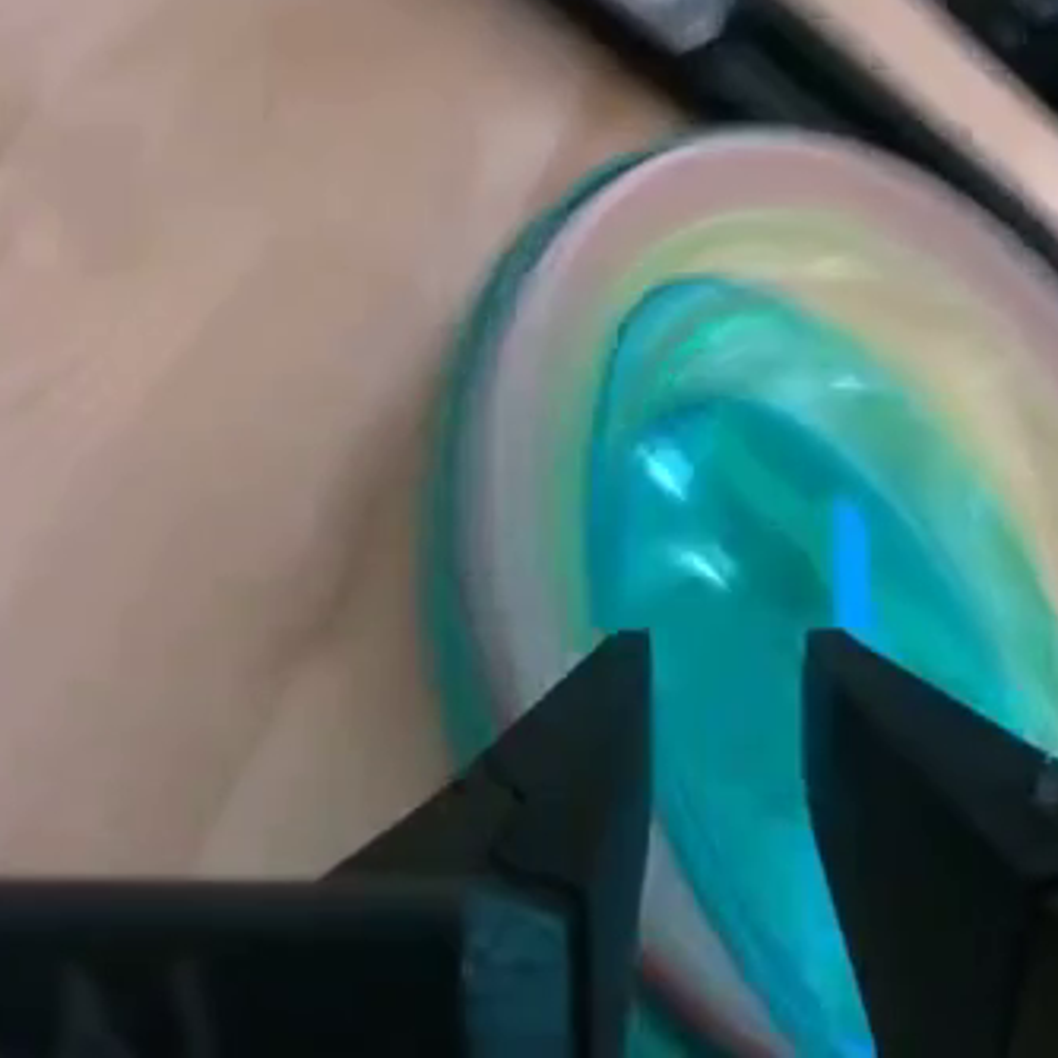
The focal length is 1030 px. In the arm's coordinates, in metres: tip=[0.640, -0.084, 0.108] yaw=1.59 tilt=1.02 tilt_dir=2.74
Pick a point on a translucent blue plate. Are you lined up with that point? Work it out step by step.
Translucent blue plate: pixel (714, 486)
Where the gripper would land if it went straight down: (366, 843)
Gap right in the image ≈ 0.040 m
Gap up in the image ≈ 0.060 m
Image right, in the arm's axes = (cos(yaw), sin(yaw)) = (cos(1.59), sin(1.59)) = (-0.019, 1.000)
Image up, in the arm's axes = (-sin(yaw), cos(yaw)) = (-1.000, -0.019)
Move = gap right × image right + gap up × image up = 0.040 × (-0.019, 1.000) + 0.060 × (-1.000, -0.019) = (-0.061, 0.039) m
Goal = tip + move = (0.640, -0.084) + (-0.061, 0.039) = (0.579, -0.045) m
Distance to move = √((-0.061)² + 0.039²) = 0.072 m
Lined up (within 0.02 m)? 0.072 ≥ 0.02, so no
